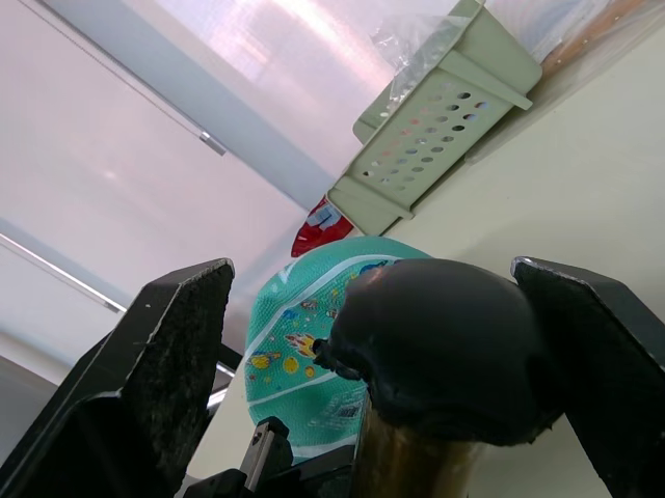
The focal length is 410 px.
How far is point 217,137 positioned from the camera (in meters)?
1.046

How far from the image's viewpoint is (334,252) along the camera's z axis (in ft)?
0.900

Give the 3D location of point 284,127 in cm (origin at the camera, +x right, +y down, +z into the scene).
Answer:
(-11.4, -27.5, 94.4)

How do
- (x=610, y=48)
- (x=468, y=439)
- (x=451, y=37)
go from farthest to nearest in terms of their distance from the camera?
(x=451, y=37) > (x=610, y=48) > (x=468, y=439)

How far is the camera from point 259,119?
3.143 ft

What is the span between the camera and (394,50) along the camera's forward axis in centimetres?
54.6

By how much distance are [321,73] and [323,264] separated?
656 mm

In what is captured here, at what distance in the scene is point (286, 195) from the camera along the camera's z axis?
1095 mm

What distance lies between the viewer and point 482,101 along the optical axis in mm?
449

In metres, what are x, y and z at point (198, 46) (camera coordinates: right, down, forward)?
(-0.294, -0.437, 0.885)

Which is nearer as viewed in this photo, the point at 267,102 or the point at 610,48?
the point at 610,48

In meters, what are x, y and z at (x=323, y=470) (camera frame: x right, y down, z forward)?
(-0.004, 0.090, 0.163)

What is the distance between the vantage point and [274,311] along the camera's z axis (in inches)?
11.40

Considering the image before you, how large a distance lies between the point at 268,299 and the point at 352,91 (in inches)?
25.21

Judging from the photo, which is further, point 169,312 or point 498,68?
point 498,68

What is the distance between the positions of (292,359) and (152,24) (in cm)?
90.5

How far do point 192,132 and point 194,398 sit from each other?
1.074m

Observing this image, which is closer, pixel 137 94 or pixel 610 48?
pixel 610 48

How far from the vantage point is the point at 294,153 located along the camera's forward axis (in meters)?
0.986

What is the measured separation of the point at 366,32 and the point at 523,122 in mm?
395

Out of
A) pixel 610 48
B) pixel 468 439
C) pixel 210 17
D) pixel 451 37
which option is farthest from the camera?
pixel 210 17

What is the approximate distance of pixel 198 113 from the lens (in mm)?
1016

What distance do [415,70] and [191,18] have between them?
22.58 inches
